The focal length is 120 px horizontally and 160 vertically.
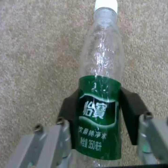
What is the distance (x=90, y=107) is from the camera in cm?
10.6

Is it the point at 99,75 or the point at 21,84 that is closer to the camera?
the point at 99,75

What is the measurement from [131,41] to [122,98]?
95 mm

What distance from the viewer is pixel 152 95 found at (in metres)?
0.161

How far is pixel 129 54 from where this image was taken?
174mm

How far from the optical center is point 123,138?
15.2 cm

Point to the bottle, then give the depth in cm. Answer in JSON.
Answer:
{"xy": [100, 93], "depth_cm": 10.8}

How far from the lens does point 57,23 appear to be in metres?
0.184

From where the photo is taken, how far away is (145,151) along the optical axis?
0.279ft

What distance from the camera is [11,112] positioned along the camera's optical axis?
0.160m

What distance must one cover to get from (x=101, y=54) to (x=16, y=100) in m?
0.126

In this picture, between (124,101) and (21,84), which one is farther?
(21,84)

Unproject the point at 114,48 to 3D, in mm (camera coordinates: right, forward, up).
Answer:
(34, 126, 30)

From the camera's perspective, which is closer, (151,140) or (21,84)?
(151,140)

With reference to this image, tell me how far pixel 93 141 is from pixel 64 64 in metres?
0.100

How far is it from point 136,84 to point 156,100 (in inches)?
1.27

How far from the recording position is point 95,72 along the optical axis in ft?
0.378

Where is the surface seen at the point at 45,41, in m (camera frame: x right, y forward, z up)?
(-0.059, 0.179, 0.049)
